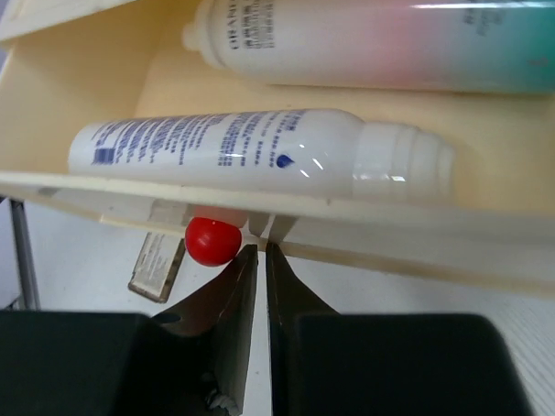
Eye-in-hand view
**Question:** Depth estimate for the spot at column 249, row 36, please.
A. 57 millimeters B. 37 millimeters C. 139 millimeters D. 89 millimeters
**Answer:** C

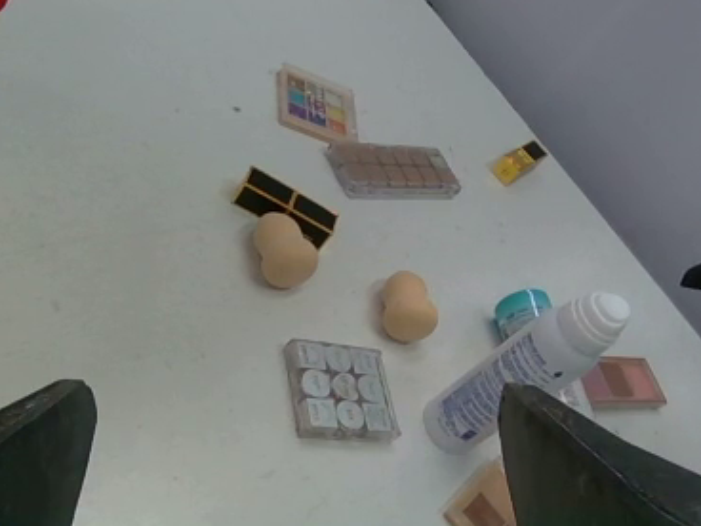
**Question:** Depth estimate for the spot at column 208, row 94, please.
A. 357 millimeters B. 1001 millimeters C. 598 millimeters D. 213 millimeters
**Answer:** C

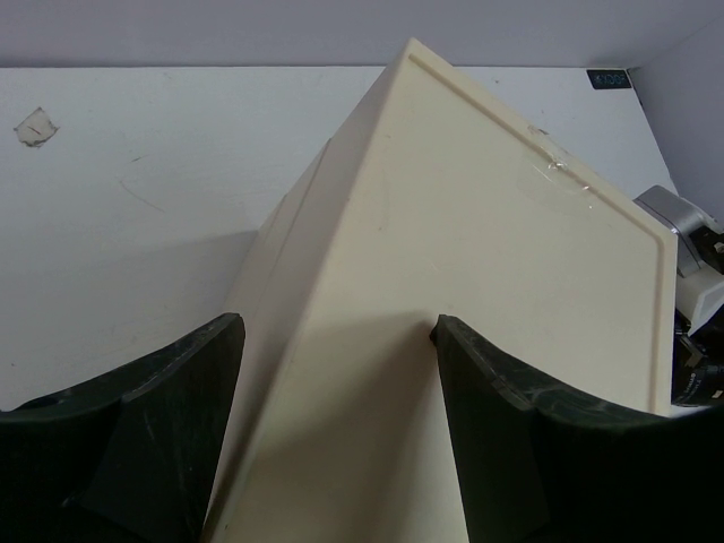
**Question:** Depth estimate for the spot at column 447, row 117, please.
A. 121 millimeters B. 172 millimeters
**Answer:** B

